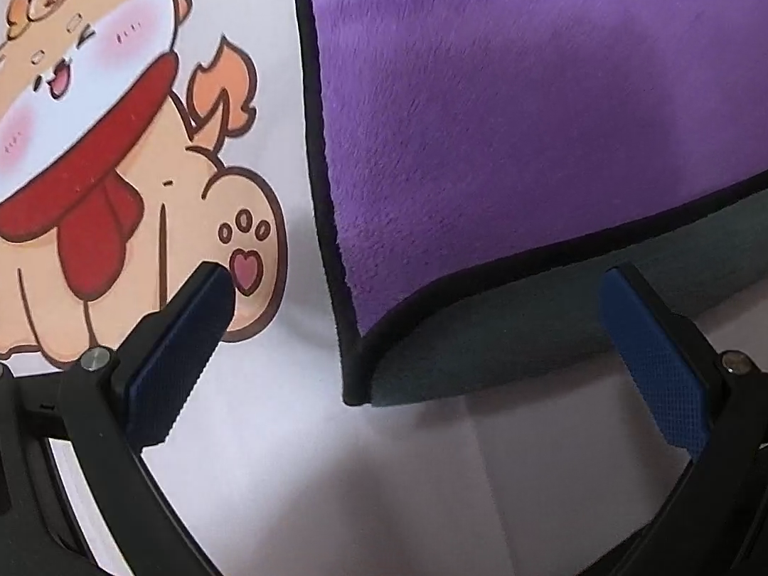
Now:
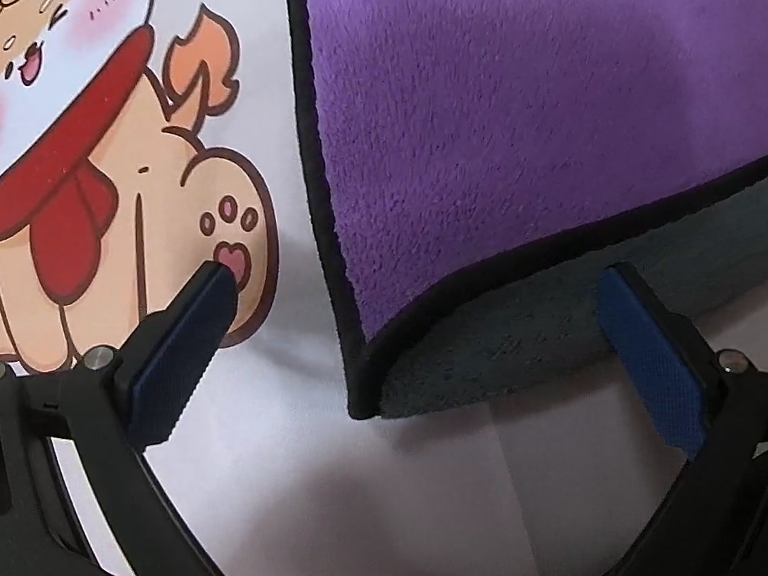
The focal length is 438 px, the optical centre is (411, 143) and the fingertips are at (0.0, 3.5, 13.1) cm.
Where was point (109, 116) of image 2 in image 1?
[136, 133]
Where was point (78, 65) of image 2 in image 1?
[106, 84]
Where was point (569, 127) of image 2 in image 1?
[549, 158]
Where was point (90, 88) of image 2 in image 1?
[118, 107]
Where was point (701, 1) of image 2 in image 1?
[682, 40]
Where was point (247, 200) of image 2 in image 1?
[261, 213]
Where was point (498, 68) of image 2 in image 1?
[484, 104]
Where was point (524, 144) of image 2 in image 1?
[506, 171]
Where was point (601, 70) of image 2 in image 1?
[580, 105]
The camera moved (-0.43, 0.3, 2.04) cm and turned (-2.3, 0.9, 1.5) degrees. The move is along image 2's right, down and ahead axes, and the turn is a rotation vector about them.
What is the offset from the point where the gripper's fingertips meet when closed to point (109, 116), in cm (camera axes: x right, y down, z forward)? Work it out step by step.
In image 1: (136, 133)
Lens distortion: too large to triangulate
Depth by eye: about 14.6 cm
Right of the camera: about -12.2 cm
Down from the camera: about -1.1 cm
Offset = (right, down, depth) - fingertips = (-12.2, -1.1, 14.6) - (0.0, 3.5, 13.1) = (-12.2, -4.6, 1.5) cm
If I closed now, would that point be between the fingertips? no
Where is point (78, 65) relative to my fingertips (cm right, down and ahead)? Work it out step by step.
In image 1: (106, 84)
Lens distortion: too large to triangulate
Depth by eye: about 15.4 cm
Right of the camera: about -15.1 cm
Down from the camera: about -3.5 cm
Offset = (right, down, depth) - fingertips = (-15.1, -3.5, 15.4) - (0.0, 3.5, 13.1) = (-15.1, -7.0, 2.3) cm
If I closed now, would that point be between the fingertips? no
